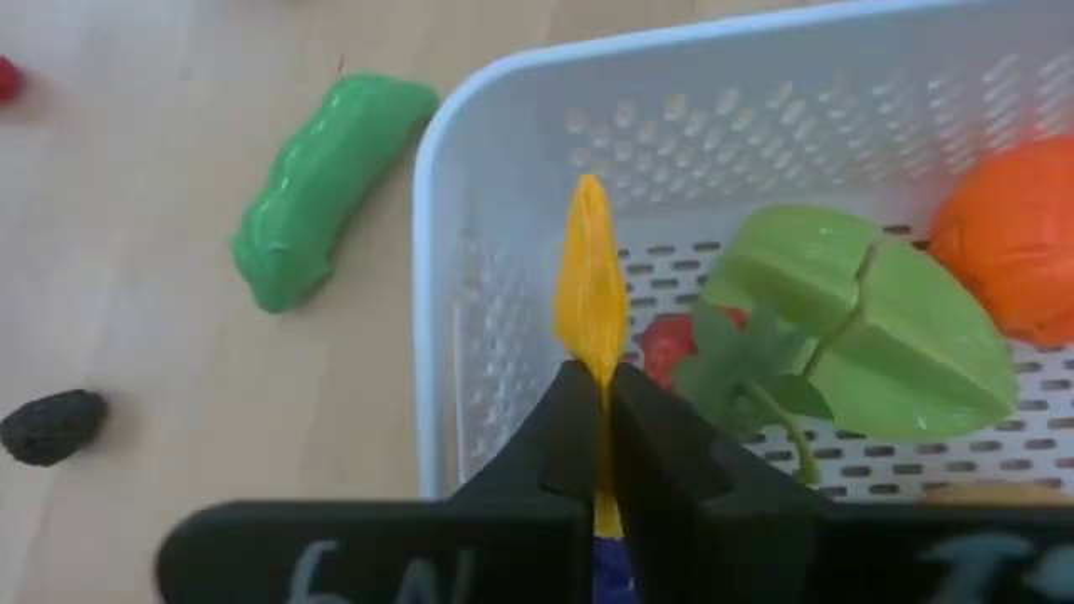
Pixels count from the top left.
Input: Actual length of the green pod at (329,165), please. [centimeters]
Output: 8.4cm.
Input: distance camera the dark berry at (54,425)
[centimeters]
Output: I'd estimate 18.5cm.
Input: Camera-to-green pod at (329,165) range in centimeters?
Output: Looks like 16.9cm.
